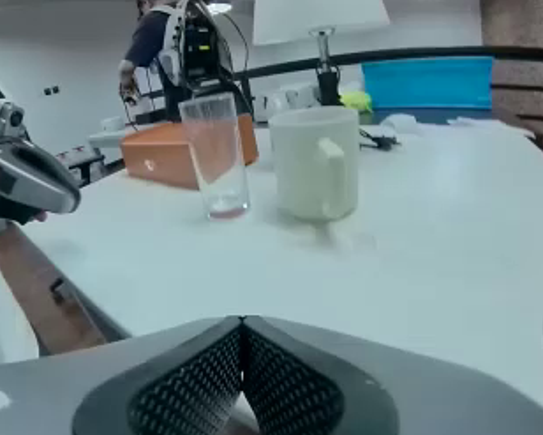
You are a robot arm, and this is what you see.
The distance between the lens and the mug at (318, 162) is 241 millimeters.
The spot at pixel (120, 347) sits 76 millimeters from the camera.
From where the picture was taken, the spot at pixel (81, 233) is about 299 millimeters away.
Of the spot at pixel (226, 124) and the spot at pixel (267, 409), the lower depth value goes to the spot at pixel (267, 409).
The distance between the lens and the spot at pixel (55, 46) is 2486 millimeters.
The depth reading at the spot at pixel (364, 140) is 465 millimeters.
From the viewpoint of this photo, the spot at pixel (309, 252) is 224 millimeters away.
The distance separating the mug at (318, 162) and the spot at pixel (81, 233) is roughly 304 millimeters.
